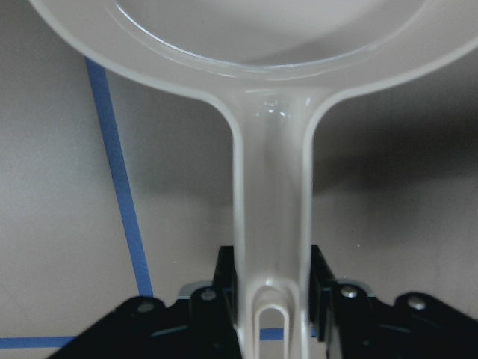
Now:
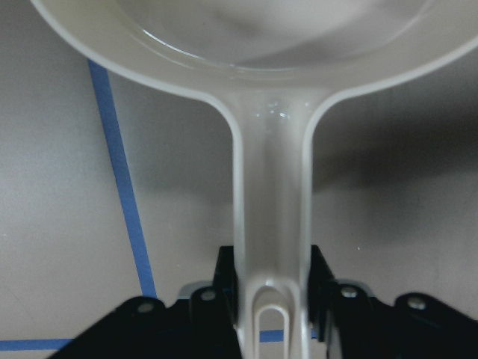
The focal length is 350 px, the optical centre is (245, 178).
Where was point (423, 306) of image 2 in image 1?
on the gripper
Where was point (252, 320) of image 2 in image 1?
[252, 319]
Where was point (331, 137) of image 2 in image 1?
[331, 132]
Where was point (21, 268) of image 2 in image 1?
[15, 264]
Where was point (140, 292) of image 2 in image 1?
[137, 291]
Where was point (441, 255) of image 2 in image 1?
[441, 253]
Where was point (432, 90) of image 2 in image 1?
[433, 85]
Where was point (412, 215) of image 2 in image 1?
[412, 212]
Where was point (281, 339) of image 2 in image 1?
[281, 338]
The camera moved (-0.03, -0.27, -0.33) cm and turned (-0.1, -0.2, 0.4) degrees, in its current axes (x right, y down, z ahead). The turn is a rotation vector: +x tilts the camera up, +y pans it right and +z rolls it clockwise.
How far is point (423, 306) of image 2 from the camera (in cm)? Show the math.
In image 1: it moves with the camera, so can't triangulate
Estimated depth ≈ 10.1 cm
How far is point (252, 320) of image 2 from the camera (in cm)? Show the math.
In image 1: (252, 319)
Lens distortion: small
Without the rotation = (252, 319) rotated by (0.1, 0.2, -0.4) degrees = (254, 318)
Disparity in x = 254 − 252 = 2 px, too small to triangulate
Estimated depth ≈ 14.8 cm
